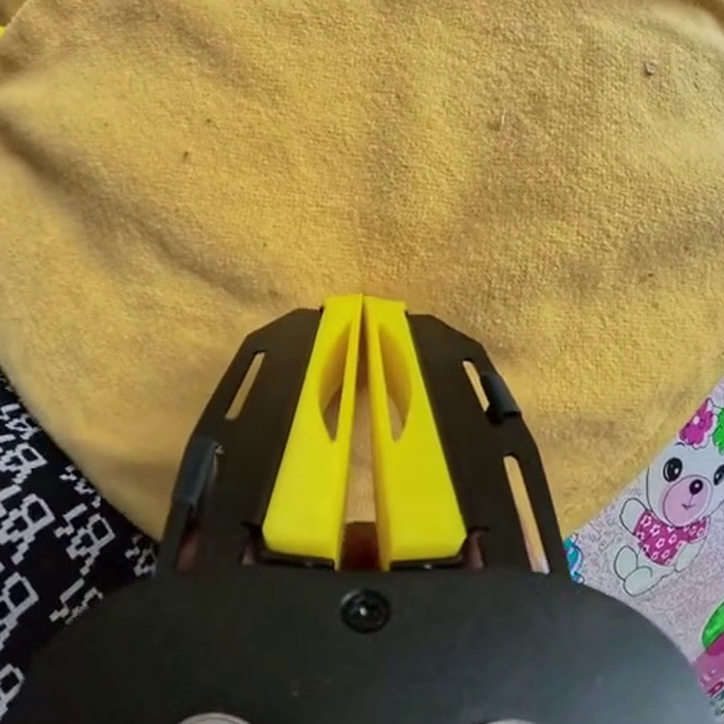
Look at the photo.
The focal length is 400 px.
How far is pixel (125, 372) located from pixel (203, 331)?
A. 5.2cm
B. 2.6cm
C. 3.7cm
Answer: A
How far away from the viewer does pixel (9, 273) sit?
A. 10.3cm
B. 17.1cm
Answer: B
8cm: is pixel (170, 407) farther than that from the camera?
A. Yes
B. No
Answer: A
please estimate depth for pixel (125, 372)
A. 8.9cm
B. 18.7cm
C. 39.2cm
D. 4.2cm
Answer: B
